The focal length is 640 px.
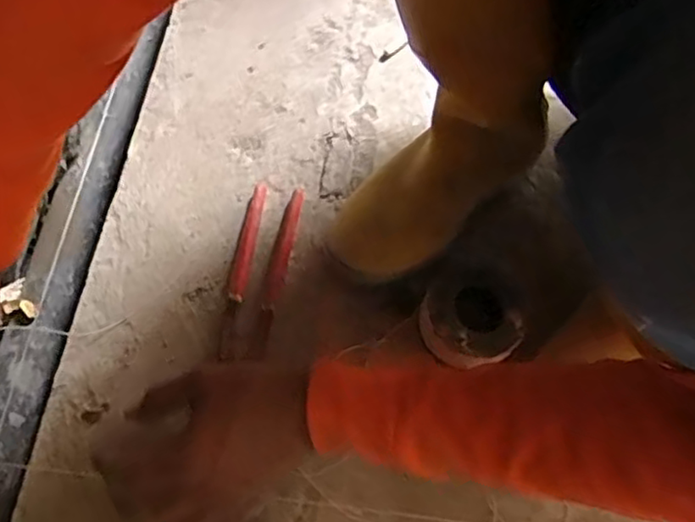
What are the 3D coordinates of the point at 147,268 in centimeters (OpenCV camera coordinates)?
(-17.9, 0.6, 57.6)

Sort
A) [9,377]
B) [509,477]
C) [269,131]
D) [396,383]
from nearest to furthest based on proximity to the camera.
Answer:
[509,477] → [396,383] → [9,377] → [269,131]

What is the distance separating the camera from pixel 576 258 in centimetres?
57.9

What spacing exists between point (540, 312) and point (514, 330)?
1.24 inches

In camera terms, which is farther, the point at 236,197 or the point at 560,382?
the point at 236,197

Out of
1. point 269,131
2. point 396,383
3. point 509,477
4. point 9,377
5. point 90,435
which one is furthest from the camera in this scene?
point 269,131

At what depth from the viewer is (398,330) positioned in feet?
1.86

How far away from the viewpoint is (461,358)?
514mm

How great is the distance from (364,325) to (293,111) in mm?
241

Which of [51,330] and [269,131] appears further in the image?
[269,131]

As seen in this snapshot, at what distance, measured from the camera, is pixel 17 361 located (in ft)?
1.86

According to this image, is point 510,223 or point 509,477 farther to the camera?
point 510,223

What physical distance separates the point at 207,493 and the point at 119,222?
11.15 inches

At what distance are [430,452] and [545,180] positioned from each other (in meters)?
0.34

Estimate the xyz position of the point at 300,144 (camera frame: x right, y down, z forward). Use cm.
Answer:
(-4.7, -11.7, 64.5)

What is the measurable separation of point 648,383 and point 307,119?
1.373 feet

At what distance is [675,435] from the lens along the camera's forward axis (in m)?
0.34

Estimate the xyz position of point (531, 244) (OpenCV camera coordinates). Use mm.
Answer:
(169, -15, 588)

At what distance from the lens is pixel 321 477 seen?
510mm

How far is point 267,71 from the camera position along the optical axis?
683mm

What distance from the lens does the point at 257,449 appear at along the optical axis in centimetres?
43.0

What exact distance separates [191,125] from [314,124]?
0.12 metres

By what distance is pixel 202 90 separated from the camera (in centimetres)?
65.9
